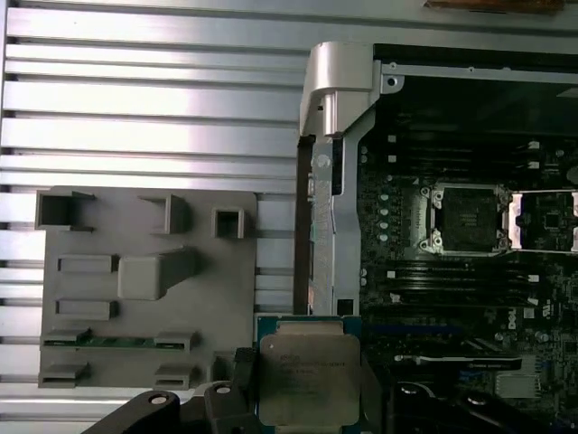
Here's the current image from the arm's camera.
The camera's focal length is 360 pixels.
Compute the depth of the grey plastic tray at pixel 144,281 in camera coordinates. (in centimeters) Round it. 24 centimeters.
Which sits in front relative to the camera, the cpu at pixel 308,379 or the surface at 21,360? The cpu at pixel 308,379.
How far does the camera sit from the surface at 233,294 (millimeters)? 376 millimeters.
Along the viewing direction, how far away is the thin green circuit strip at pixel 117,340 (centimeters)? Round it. 36 centimeters.
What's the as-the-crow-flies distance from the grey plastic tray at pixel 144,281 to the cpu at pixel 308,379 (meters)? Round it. 0.14 meters.
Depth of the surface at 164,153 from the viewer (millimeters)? 384 millimeters.
